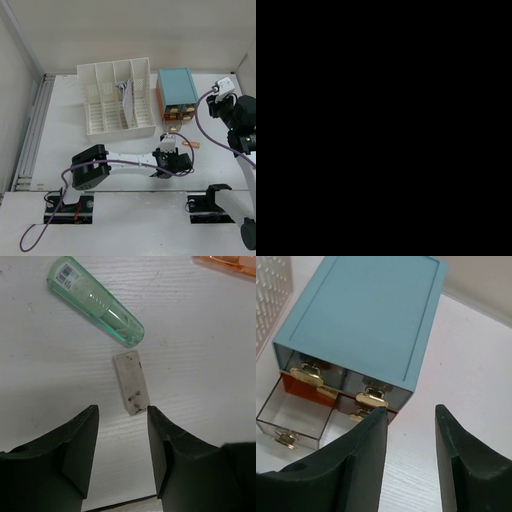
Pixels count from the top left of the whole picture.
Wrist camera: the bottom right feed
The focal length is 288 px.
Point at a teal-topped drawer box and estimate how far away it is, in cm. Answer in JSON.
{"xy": [363, 299], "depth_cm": 36.1}
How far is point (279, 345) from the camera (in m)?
0.303
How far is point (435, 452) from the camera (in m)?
0.455
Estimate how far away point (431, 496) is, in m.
0.423
